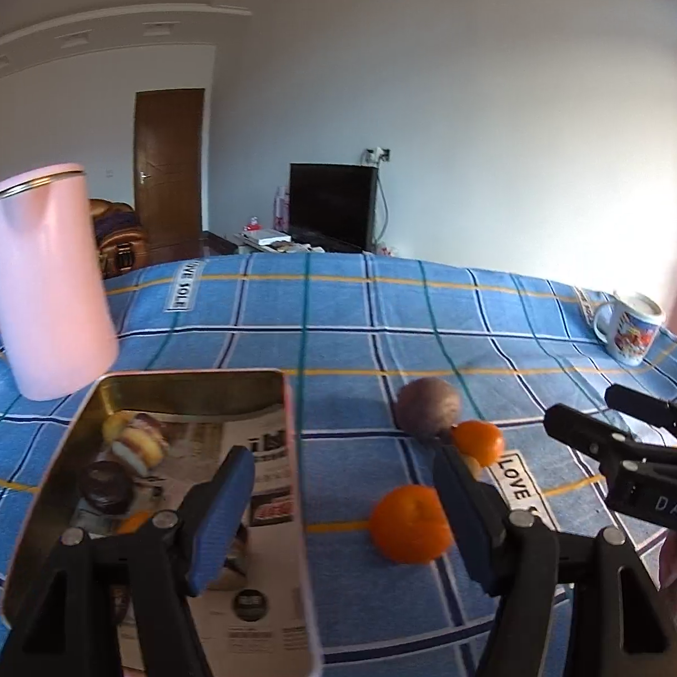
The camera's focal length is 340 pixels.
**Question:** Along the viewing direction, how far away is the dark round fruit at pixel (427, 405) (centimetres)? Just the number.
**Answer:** 23.2

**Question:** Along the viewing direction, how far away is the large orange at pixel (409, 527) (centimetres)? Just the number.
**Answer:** 15.5

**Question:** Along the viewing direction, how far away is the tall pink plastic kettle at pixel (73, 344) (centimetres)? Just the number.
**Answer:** 25.0

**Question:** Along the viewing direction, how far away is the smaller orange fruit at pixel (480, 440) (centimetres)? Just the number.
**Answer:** 21.9

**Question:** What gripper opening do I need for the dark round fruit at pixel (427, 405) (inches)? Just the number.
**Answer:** 2.0

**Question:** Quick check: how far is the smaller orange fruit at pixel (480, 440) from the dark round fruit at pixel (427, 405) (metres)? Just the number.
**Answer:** 0.045

